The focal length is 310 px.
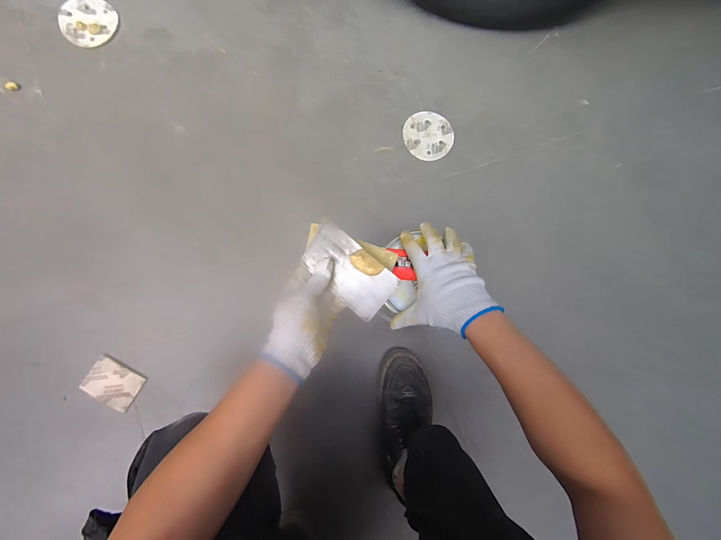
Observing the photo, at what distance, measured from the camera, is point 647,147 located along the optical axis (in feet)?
2.602

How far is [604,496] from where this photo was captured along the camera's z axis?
0.978 ft

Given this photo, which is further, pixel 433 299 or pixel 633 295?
pixel 633 295

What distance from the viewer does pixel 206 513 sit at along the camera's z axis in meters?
0.296

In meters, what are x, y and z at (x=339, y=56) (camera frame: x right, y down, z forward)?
(-0.050, -0.503, 0.723)

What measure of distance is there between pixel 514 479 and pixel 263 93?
99.1cm

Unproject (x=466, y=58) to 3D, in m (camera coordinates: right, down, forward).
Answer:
(0.264, -0.526, 0.764)

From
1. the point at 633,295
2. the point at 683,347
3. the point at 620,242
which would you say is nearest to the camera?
the point at 683,347

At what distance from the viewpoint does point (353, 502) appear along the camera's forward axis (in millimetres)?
653

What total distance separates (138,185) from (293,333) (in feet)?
1.889

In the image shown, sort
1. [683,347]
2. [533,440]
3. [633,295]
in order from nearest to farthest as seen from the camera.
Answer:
[533,440] < [683,347] < [633,295]

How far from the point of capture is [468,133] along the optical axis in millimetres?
717

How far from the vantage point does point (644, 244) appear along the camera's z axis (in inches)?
36.66

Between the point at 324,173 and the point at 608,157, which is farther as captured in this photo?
the point at 608,157

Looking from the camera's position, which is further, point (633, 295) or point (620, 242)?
point (620, 242)

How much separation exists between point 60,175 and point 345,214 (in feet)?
2.052

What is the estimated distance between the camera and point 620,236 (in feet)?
3.388

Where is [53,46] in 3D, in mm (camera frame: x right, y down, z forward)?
(-679, -495, 679)

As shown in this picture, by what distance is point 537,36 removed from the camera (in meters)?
0.814

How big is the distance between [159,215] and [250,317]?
299 millimetres

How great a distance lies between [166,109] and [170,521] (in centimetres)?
77.5

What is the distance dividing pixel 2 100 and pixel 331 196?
73.9cm

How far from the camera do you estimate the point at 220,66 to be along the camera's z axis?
712 mm
